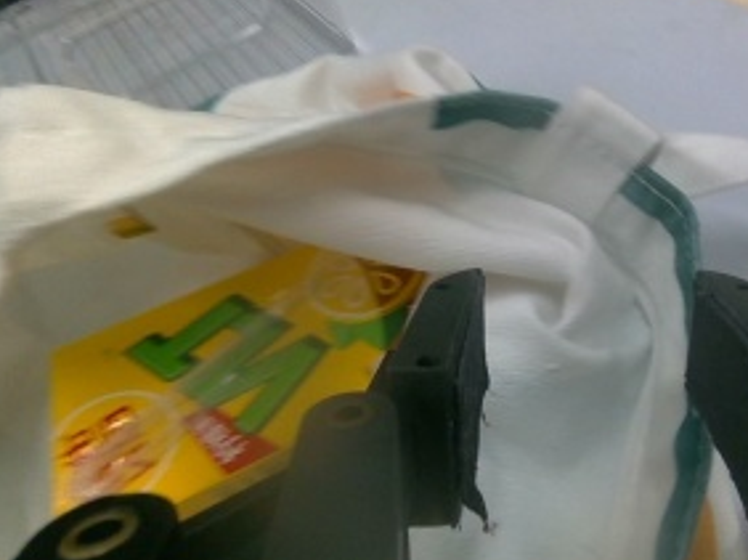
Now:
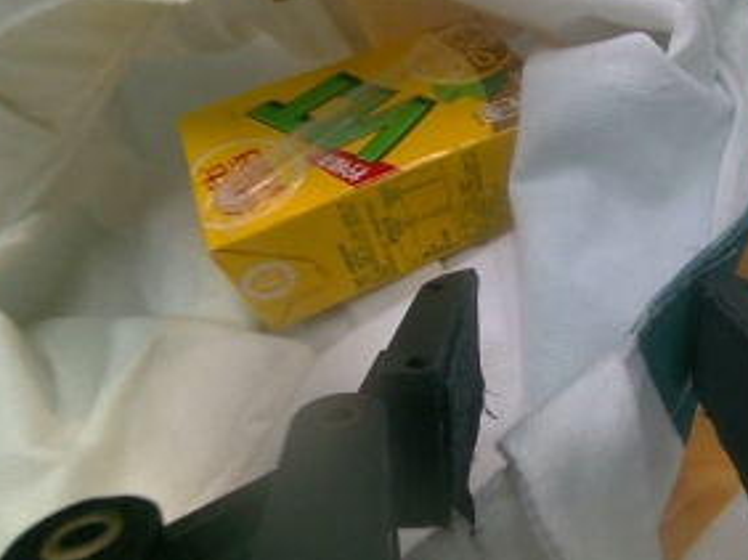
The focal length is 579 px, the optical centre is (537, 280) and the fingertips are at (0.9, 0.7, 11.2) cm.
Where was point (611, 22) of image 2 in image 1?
[505, 276]
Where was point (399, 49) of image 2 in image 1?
[301, 259]
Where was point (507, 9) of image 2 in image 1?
[390, 260]
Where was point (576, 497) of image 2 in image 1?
out of view
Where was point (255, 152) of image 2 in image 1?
[127, 411]
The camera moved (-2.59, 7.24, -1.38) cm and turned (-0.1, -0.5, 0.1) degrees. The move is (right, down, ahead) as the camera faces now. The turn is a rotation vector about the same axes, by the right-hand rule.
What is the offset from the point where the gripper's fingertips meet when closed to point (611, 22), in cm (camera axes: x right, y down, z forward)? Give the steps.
In image 1: (505, 276)
Lens distortion: small
With the camera's turn undone = (505, 276) rotated by (0.1, 0.5, -0.1) degrees = (510, 275)
Disparity in y = 275 - 22 = 253 px
Pixels from centre = 275 - 280 = -5 px
Depth = (focal length × move down - pixels from centre × move ahead) / disparity = (579 × 7.24 - (-5) × (-1.38)) / 253 = (4191.96 - 6.9) / 253 = 4185.06 / 253 = 16.5 cm
Right of the camera = (x - centre x) × depth / focal length = (611 - 537) × 16.5 / 579 = 2.1 cm
Down from the camera = (y - centre y) × depth / focal length = (22 - 280) × 16.5 / 579 = -7.4 cm
From the fingertips = (right, down, depth) - fingertips = (2.1, -7.4, 16.5) - (0.9, 0.7, 11.2) = (1.2, -8.1, 5.3) cm
Would closing now pinch that exact spot? no
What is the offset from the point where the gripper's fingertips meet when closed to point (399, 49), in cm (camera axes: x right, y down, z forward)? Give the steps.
In image 1: (301, 259)
Lens distortion: small
With the camera's turn undone = (301, 259) rotated by (0.1, 0.5, -0.1) degrees = (307, 258)
Disparity in y = 258 - 49 = 209 px
Pixels from centre = 258 - 280 = -22 px
Depth = (focal length × move down - pixels from centre × move ahead) / disparity = (579 × 7.24 - (-22) × (-1.38)) / 209 = (4191.96 - 30.36) / 209 = 4161.6 / 209 = 19.9 cm
Right of the camera = (x - centre x) × depth / focal length = (399 - 537) × 19.9 / 579 = -4.7 cm
Down from the camera = (y - centre y) × depth / focal length = (49 - 280) × 19.9 / 579 = -7.9 cm
From the fingertips = (right, down, depth) - fingertips = (-4.7, -7.9, 19.9) - (0.9, 0.7, 11.2) = (-5.6, -8.6, 8.7) cm
Would closing now pinch that exact spot? no
